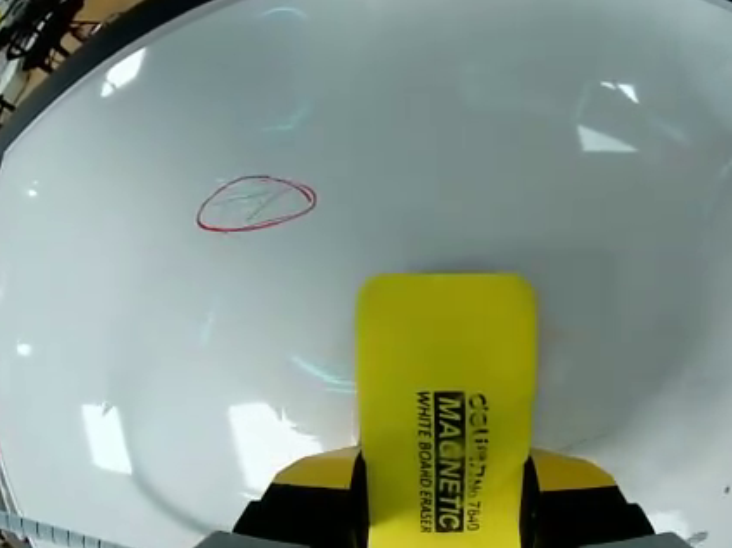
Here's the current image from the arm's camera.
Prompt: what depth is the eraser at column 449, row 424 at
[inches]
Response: That's 3.2 inches.

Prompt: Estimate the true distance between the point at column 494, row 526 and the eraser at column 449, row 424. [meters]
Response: About 0.034 meters, straight-line.

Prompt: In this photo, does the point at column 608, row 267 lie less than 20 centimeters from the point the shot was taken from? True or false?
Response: True

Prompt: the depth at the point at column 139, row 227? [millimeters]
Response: The camera is 153 millimeters from the point at column 139, row 227.

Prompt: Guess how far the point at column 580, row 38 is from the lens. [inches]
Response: Roughly 4.8 inches from the viewpoint.

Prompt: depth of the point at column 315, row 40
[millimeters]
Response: Roughly 146 millimeters.

